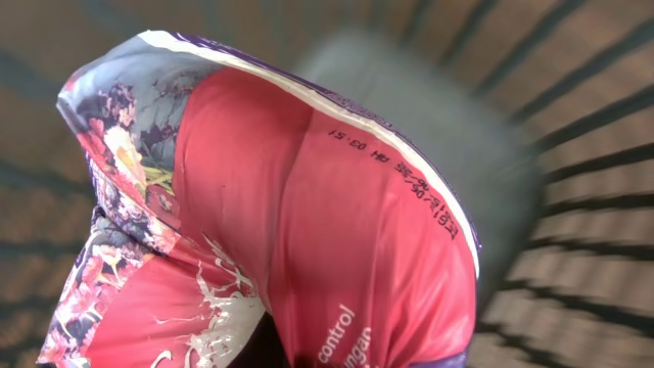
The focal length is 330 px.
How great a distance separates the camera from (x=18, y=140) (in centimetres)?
12.3

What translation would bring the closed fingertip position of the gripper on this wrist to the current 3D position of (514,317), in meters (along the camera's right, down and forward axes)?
(0.125, 0.055, 0.124)

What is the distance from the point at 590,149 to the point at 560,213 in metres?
0.05

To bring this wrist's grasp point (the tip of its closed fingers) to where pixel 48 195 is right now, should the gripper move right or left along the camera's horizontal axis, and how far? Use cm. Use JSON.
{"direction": "left", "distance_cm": 12.6}

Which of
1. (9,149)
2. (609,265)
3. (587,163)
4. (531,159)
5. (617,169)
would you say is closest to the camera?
(9,149)

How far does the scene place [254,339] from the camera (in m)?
0.06

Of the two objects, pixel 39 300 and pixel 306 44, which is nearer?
pixel 39 300

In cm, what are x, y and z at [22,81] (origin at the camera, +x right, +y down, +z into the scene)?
(-10.5, -3.5, 11.3)

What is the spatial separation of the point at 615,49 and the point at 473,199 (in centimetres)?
12.7

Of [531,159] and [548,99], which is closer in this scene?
[548,99]

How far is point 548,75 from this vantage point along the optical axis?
20.9cm

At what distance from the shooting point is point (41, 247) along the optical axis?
0.16 meters

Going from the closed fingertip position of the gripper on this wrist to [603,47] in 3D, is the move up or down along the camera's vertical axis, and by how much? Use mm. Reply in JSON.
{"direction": "up", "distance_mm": 107}

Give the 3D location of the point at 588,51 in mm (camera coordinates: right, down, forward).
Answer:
(144, -74, 182)

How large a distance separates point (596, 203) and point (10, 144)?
310mm

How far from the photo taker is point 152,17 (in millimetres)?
139

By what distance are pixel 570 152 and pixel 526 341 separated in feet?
0.45

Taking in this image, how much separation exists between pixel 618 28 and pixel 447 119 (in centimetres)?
12.1

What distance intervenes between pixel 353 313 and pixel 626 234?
0.668ft

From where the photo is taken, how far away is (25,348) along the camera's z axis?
19.7cm

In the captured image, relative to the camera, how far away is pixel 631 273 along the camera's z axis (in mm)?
169

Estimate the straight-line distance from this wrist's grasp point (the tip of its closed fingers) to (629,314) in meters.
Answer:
0.16

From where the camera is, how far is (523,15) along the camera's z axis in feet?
0.61

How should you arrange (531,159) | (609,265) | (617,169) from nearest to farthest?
1. (609,265)
2. (617,169)
3. (531,159)

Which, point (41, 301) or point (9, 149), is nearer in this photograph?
point (9, 149)

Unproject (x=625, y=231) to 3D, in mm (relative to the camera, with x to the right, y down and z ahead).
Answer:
(169, 27, 186)

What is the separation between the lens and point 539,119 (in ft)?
0.80
